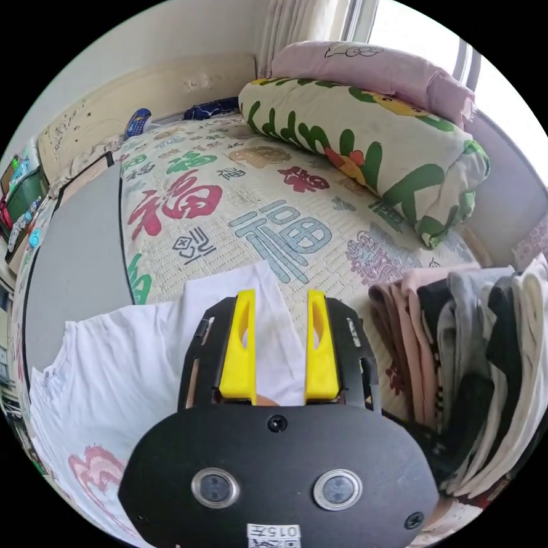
> Where along the depth axis is the point at 414,287, counting from the camera, in centimeters? No need to be exact. Leave out the unit.
23
> i need the depth for the point at 268,365
Use centimeters. No need to be exact. Leave out the unit.
25
> What's the camera's distance to the point at 154,356, in centimeters? No need to be exact. Leave out the unit.
22
> I need to know if the point at 365,240 is closer than 70 cm to the camera.
yes
